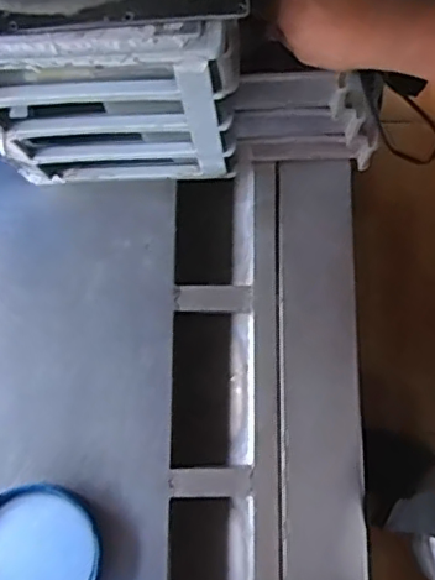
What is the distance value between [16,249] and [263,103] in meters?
0.31

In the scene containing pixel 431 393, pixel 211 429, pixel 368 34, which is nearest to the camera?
pixel 368 34

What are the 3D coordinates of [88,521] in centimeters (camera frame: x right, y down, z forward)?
(-11.9, 21.5, 68.0)

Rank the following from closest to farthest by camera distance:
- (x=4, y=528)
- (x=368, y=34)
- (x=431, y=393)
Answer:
(x=368, y=34)
(x=4, y=528)
(x=431, y=393)

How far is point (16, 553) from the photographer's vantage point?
67.2 cm

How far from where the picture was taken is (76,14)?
18.89 inches

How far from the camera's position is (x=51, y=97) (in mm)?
550

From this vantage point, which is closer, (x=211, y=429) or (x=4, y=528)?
(x=4, y=528)

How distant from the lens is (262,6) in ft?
1.73

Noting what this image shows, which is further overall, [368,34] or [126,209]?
[126,209]

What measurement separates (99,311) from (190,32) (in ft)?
1.08

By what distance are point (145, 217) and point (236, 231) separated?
10.4 cm

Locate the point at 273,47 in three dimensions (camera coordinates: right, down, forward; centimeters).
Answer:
(4.8, -20.6, 57.1)

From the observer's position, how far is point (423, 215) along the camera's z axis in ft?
4.23

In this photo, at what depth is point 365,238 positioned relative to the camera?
1.30 meters

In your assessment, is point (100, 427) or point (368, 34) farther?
point (100, 427)

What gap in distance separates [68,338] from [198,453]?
185mm

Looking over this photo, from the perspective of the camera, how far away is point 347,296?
714mm

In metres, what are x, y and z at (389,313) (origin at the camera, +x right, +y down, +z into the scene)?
(0.337, 0.046, 1.326)

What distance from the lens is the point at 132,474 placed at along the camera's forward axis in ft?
2.25

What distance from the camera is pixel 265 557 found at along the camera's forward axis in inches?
26.34

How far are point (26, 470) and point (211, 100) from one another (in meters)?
0.39

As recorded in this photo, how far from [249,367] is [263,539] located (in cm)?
16.3
